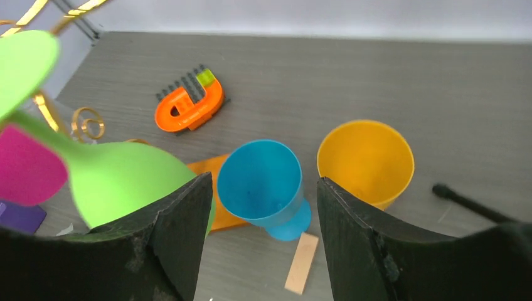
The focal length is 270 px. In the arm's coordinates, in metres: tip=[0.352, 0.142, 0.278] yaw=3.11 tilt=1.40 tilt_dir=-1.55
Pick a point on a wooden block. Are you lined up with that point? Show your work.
Wooden block: pixel (302, 263)
Spot straight below the gripper: (313, 253)
Offset right in the picture ≈ -0.015 m
Offset up in the picture ≈ -0.012 m
Picture right, in the arm's axes = (cos(yaw), sin(yaw)) = (cos(3.11), sin(3.11)) = (-1.000, 0.032)
Picture up, in the arm's axes = (-sin(yaw), cos(yaw)) = (-0.032, -1.000)
Move = offset right * picture right + offset up * picture up = -0.015 * (-1.000, 0.032) + (-0.012) * (-0.032, -1.000) = (0.015, 0.012) m
Goal = tip + move = (0.352, 0.142) + (0.015, 0.012) = (0.367, 0.154) m
Length of the move = sqrt(0.015^2 + 0.012^2) = 0.019 m
Lined up (within 0.02 m)? 0.019 < 0.02, so yes
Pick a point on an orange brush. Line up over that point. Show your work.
Orange brush: pixel (191, 103)
Spot straight below the gripper: (313, 253)
Offset right in the picture ≈ -0.209 m
Offset up in the picture ≈ 0.276 m
Picture right, in the arm's axes = (cos(yaw), sin(yaw)) = (cos(3.11), sin(3.11)) = (-1.000, 0.032)
Picture up, in the arm's axes = (-sin(yaw), cos(yaw)) = (-0.032, -1.000)
Move = offset right * picture right + offset up * picture up = -0.209 * (-1.000, 0.032) + 0.276 * (-0.032, -1.000) = (0.200, -0.283) m
Goal = tip + move = (0.352, 0.142) + (0.200, -0.283) = (0.552, -0.141) m
Length of the move = sqrt(0.200^2 + (-0.283)^2) = 0.347 m
Lined up already (within 0.02 m)? 0.347 >= 0.02, so no
